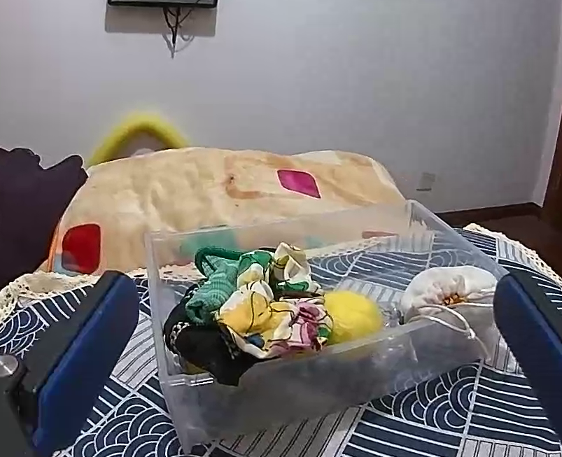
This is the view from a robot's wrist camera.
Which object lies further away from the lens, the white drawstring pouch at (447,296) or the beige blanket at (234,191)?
The beige blanket.
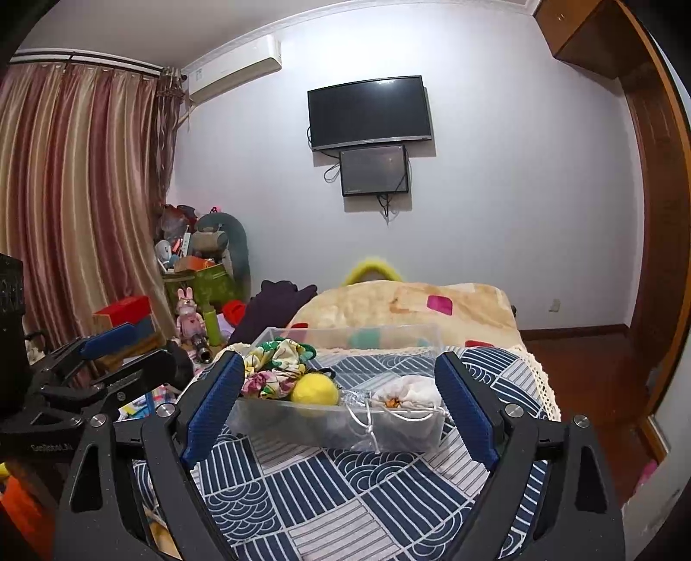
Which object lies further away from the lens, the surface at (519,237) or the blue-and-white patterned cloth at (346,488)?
The surface at (519,237).
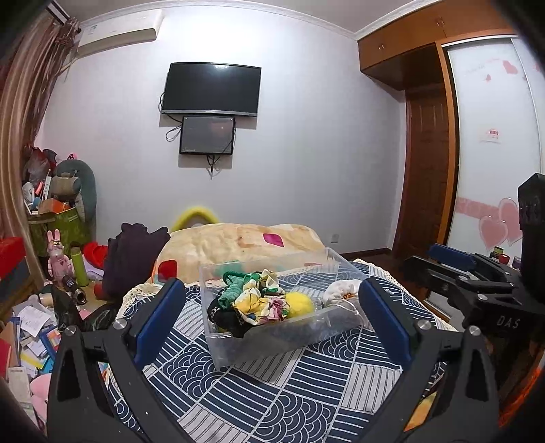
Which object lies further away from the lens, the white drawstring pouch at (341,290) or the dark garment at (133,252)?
The dark garment.
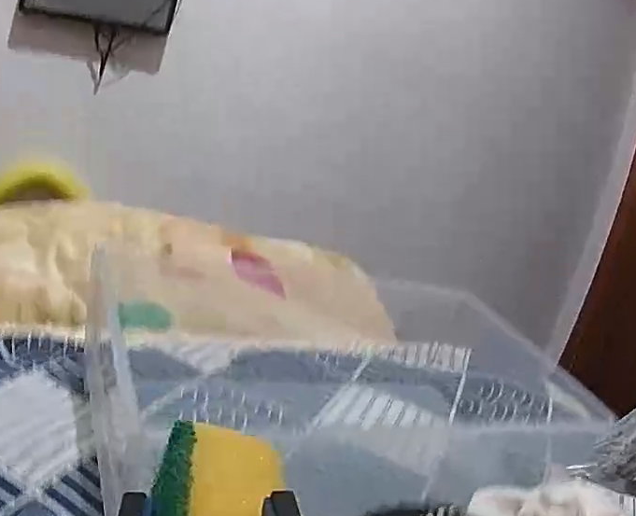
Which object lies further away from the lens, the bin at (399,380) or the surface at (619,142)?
The surface at (619,142).
